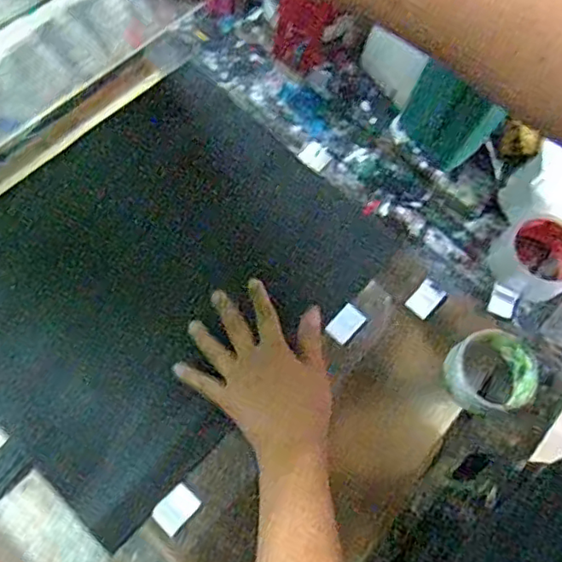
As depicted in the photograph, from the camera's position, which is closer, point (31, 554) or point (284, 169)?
point (31, 554)

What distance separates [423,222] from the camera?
712 mm

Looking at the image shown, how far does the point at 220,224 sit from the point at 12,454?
0.33 metres

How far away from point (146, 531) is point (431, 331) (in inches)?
14.48

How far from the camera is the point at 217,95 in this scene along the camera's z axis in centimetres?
73.9

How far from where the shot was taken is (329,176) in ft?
2.37

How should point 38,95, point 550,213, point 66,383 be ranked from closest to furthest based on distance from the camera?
point 38,95
point 66,383
point 550,213

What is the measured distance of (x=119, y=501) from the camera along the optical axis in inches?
22.66

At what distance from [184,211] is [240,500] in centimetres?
32.7

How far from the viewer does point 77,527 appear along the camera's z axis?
56.3 cm

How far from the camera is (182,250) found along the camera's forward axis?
2.238 feet

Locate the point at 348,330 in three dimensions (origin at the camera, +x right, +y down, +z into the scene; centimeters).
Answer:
(7.4, 5.4, 65.2)

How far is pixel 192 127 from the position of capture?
730 millimetres

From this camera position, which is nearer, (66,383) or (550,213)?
(66,383)

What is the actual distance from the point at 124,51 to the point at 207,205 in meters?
0.44

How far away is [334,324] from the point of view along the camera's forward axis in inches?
25.72

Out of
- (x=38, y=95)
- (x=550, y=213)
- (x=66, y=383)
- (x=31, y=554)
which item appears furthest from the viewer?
(x=550, y=213)

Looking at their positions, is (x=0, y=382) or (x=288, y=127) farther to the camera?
(x=288, y=127)

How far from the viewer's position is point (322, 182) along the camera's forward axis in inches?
28.35

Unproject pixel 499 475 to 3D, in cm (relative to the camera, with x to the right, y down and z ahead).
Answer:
(21.7, 19.3, 60.3)

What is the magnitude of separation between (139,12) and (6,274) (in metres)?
0.46

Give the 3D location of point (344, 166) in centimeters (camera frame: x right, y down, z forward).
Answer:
(7.8, -14.3, 72.5)

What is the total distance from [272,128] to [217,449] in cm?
39.1
